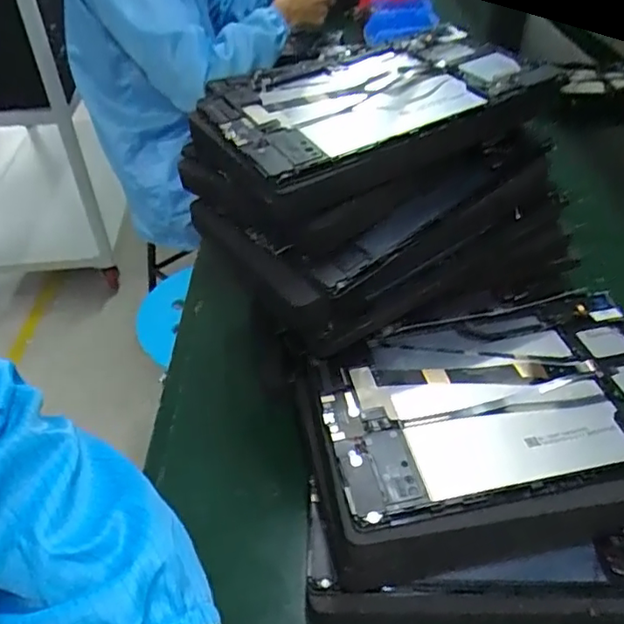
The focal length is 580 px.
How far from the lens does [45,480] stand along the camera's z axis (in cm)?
33.6

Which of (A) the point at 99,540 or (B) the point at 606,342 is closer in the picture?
(A) the point at 99,540

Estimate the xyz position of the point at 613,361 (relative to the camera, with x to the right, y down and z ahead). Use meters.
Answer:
(0.206, 0.034, 0.393)

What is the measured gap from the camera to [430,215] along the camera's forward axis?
402 millimetres

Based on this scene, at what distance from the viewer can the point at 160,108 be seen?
109.6cm

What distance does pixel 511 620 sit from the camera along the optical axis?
1.089 ft

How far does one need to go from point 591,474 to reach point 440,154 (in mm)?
221

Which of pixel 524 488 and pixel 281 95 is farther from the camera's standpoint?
pixel 281 95

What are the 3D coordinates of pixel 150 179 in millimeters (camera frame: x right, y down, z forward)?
(-335, -275, 1196)

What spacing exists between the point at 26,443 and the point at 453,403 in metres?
0.262

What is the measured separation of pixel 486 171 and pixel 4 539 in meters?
0.386

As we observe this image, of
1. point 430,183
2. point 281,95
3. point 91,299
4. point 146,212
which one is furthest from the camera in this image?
point 91,299

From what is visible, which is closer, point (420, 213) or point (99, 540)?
point (99, 540)

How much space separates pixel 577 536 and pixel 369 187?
0.252 m

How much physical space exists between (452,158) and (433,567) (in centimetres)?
26.3

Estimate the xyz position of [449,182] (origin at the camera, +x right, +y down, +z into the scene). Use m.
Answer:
(0.096, -0.091, 0.403)

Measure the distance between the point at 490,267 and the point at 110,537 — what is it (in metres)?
0.320

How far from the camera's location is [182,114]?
110.7cm

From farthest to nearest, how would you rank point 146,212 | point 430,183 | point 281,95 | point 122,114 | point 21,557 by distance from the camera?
point 146,212, point 122,114, point 281,95, point 430,183, point 21,557

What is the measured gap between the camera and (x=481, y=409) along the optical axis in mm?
370

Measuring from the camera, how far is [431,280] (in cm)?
41.8

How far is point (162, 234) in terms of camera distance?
54.18 inches

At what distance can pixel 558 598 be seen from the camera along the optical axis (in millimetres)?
335
